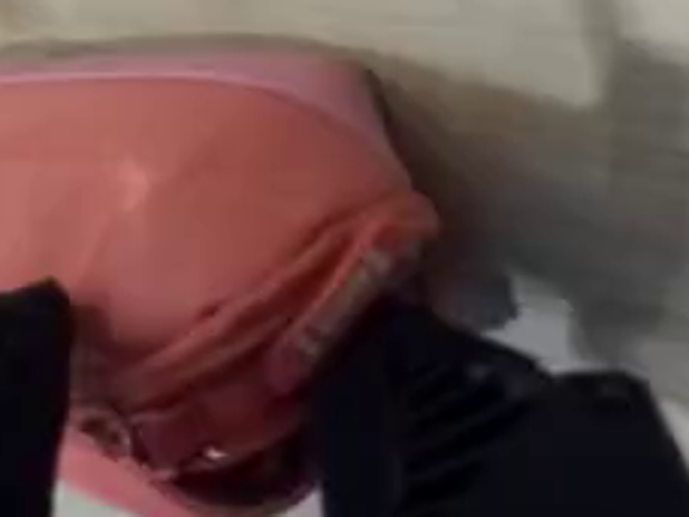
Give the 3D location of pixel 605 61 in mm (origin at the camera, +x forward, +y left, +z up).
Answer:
(209, -46, 36)

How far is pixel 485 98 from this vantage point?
0.224 m

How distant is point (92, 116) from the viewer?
0.733ft

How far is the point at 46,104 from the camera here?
230 millimetres

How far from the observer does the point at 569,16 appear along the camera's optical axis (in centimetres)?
20.9

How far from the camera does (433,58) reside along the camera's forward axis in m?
0.226

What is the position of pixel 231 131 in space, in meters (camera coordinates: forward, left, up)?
(0.211, 0.022, 0.024)

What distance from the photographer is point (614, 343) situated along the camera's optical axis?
0.234 m

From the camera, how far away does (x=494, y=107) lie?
224 millimetres

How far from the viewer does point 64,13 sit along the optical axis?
27.2cm

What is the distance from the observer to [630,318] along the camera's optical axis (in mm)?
230

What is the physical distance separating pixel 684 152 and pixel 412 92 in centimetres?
5.4

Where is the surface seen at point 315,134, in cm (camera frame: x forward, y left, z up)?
(20.9, 0.6, 2.3)

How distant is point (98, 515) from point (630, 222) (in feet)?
0.717
